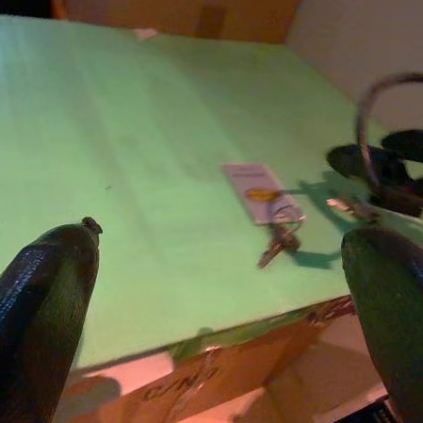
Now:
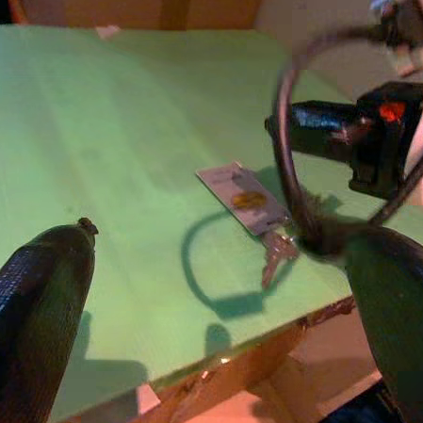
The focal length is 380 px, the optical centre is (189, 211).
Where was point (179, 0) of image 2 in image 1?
[215, 10]
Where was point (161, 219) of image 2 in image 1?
[189, 206]
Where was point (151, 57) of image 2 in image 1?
[185, 61]
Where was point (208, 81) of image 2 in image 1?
[238, 88]
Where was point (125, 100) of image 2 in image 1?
[160, 97]
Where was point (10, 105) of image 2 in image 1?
[56, 90]
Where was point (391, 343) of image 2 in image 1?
on the gripper
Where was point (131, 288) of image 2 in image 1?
[159, 262]
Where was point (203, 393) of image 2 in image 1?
[203, 391]
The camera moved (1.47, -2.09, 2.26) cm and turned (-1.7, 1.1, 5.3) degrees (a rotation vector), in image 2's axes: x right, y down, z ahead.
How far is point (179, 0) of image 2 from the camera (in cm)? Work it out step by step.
Same point in image 1: (215, 10)
Lens distortion: too large to triangulate
Depth by eye ≈ 57.4 cm
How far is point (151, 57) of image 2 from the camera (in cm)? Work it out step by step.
Same point in image 1: (185, 61)
Lens distortion: small
Corrected for the turn = (185, 61) rotated by (1.7, -1.1, -5.3) degrees = (163, 49)
Shift in x = 163 - 151 = 12 px
Pixels from centre = 163 - 189 = -26 px
Depth = (focal length · move right - pixels from centre · move ahead) / shift = (380 · 1.47 - (-26) · 2.26) / 12 = (558.6 - (-58.76)) / 12 = 617.36 / 12 = 51.4 cm
